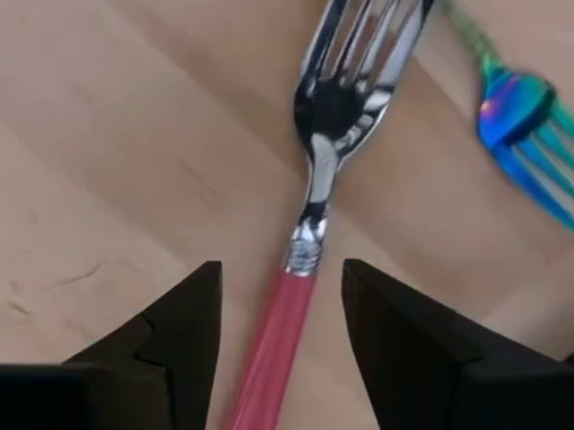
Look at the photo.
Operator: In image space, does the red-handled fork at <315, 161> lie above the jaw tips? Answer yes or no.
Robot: yes
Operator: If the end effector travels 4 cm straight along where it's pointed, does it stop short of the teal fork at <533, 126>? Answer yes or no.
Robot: no
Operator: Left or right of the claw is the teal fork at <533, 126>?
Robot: right
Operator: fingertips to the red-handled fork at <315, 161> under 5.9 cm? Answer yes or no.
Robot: yes
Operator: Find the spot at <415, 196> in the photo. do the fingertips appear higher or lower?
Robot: lower
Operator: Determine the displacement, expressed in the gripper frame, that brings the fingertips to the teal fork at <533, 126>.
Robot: right 6.8 cm, up 3.4 cm and forward 2.0 cm
